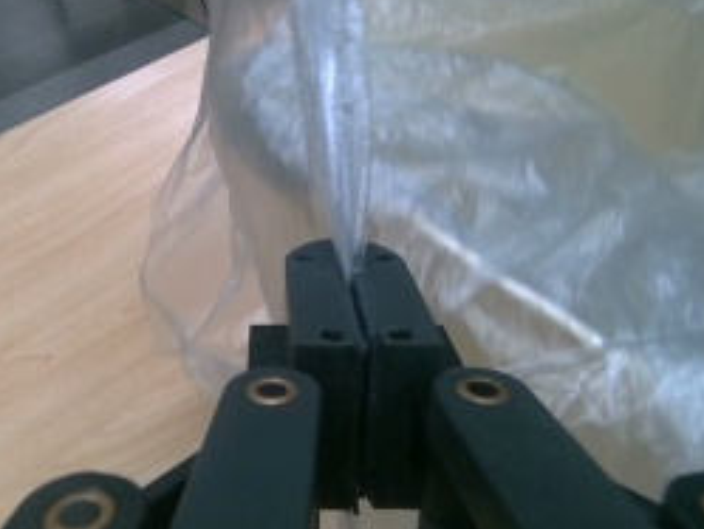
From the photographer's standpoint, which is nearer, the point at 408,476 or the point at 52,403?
the point at 408,476

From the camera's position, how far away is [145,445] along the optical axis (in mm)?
239

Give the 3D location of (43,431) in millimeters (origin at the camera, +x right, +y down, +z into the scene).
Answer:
(-128, 69, 241)

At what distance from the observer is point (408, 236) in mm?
132

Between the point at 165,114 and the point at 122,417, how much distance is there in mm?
219

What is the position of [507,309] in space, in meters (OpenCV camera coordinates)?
(0.030, 0.009, 0.126)

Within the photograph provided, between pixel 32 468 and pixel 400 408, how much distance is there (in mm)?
209

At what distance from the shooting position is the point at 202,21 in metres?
1.645

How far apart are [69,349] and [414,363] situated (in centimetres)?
23.4

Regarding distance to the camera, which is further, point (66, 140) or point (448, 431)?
point (66, 140)

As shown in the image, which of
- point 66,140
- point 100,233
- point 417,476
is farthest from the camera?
point 66,140

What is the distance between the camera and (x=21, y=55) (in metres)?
1.585

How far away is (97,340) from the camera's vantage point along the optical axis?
272 mm

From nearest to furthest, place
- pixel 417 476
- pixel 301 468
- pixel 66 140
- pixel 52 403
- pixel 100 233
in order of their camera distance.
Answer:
pixel 301 468 → pixel 417 476 → pixel 52 403 → pixel 100 233 → pixel 66 140

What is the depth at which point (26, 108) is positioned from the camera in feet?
4.650

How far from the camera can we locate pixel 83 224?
1.057ft

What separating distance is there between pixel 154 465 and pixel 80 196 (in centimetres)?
17.6

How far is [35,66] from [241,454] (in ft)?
5.864

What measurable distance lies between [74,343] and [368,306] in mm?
225

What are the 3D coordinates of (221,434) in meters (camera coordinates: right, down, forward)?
(-0.014, 0.018, 0.063)

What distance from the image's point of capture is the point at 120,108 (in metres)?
0.394

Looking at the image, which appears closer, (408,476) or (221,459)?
(221,459)

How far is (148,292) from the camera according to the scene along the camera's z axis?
0.289m
